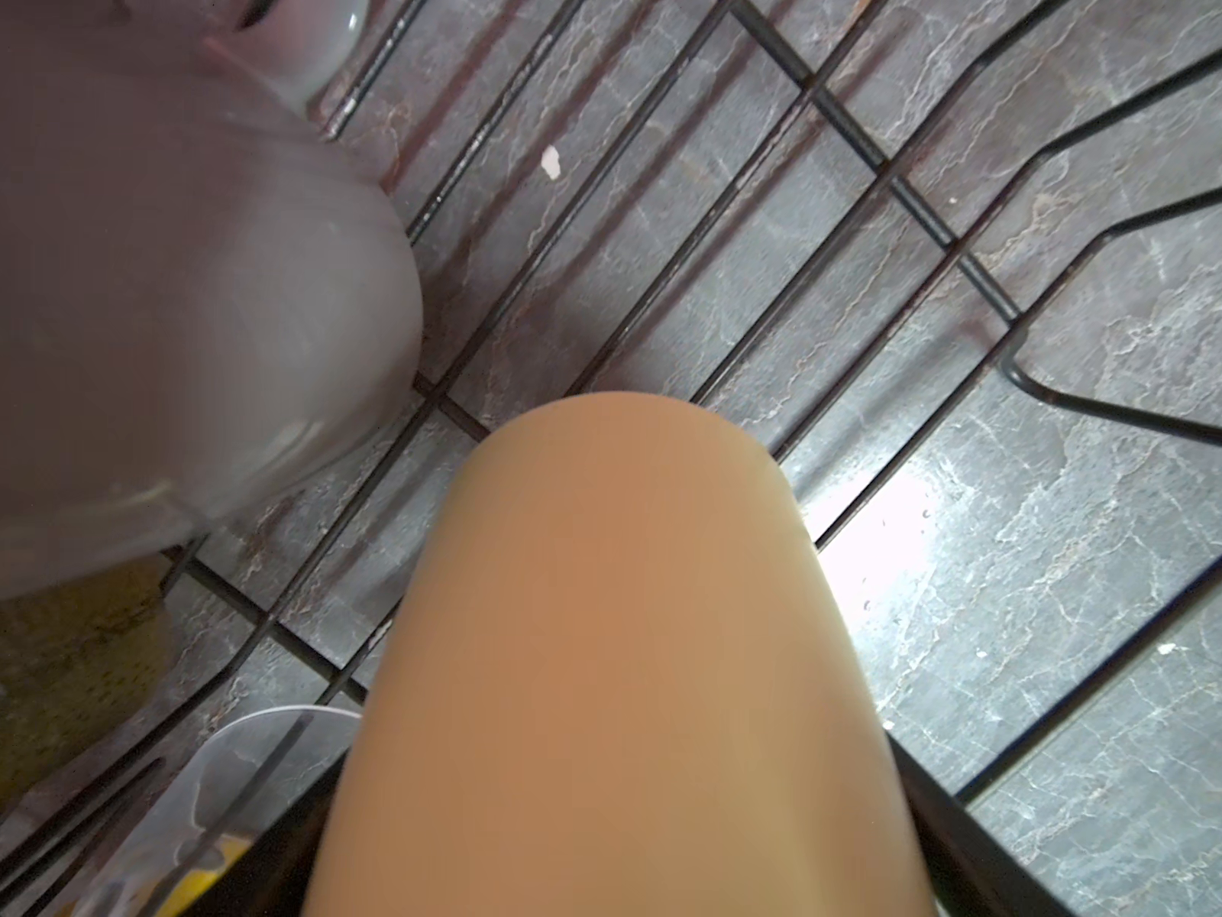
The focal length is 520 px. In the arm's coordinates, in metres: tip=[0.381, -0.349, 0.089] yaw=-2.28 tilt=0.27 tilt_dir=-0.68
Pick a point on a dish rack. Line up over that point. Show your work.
Dish rack: pixel (981, 883)
Going straight down, the gripper lands at: (618, 574)
Gap right in the image: about 0.044 m
Gap up in the image: about 0.010 m (as if seen from straight overhead; perspective puts the point's pixel below the landing spot)
Image right, in the arm's axes = (cos(yaw), sin(yaw)) = (cos(-2.28), sin(-2.28)) = (-0.651, -0.759)
Image up, in the arm's axes = (-sin(yaw), cos(yaw)) = (0.759, -0.651)
Move = gap right * image right + gap up * image up = 0.044 * (-0.651, -0.759) + 0.010 * (0.759, -0.651) = (-0.021, -0.040) m
Target = tip + move = (0.381, -0.349) + (-0.021, -0.040) = (0.360, -0.389) m
Distance to move = sqrt((-0.021)^2 + (-0.040)^2) = 0.045 m
Lined up before the move (within 0.02 m)? 0.045 >= 0.02, so no
